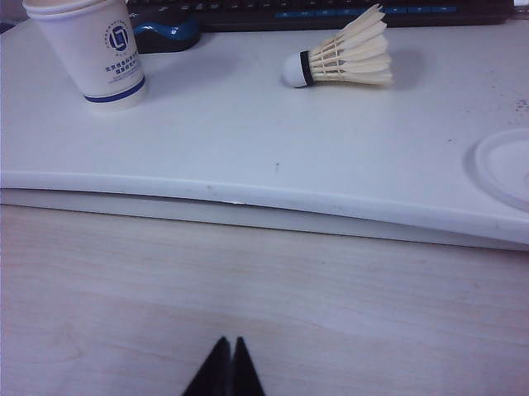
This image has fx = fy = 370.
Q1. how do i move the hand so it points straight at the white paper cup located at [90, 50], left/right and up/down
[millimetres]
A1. I'd say 132 mm to the left and 26 mm up.

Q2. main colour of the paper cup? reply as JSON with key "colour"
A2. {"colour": "white"}

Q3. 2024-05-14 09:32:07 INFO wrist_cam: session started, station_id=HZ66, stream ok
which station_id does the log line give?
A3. station_id is HZ66

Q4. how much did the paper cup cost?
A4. I can't tell the cup's price from a photo.

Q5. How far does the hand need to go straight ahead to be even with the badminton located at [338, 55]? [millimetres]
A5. 249 mm or so.

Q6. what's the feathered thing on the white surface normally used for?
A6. It's hit back and forth with rackets in badminton.

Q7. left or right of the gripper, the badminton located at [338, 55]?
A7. The answer is right.

